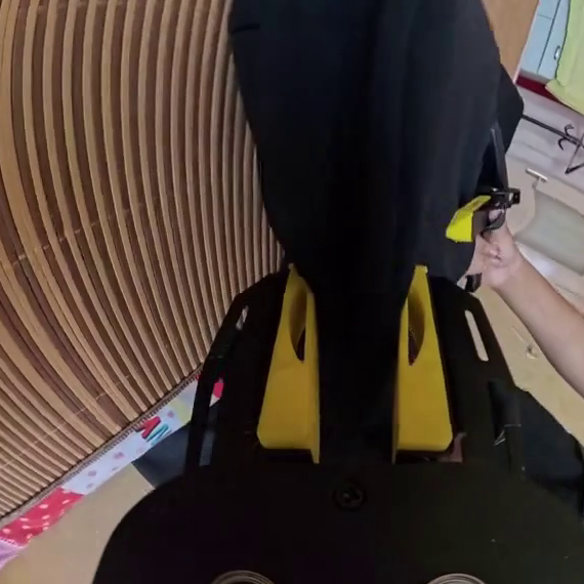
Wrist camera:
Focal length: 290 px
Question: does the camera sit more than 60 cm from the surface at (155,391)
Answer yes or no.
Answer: no

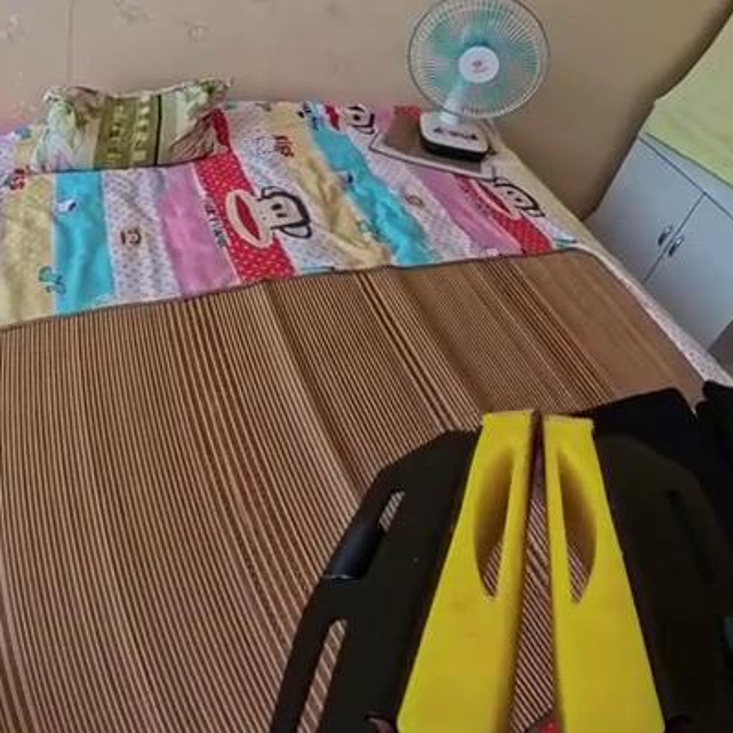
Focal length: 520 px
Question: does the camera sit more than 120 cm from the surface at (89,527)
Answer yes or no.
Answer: no

